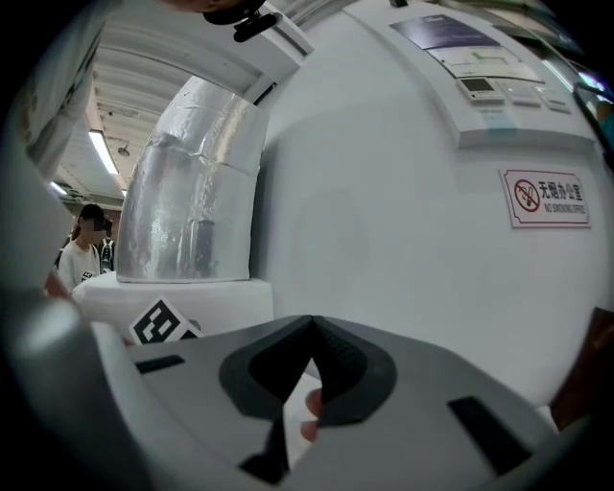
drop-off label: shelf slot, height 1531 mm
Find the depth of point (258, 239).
About 0.547 m.
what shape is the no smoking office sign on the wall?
The sign is rectangular.
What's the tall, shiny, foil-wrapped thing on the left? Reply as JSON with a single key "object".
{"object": "foil-wrapped duct or pipe"}
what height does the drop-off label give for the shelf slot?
The label gives a height of 1531 mm.
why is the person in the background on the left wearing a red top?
It's white, not red.
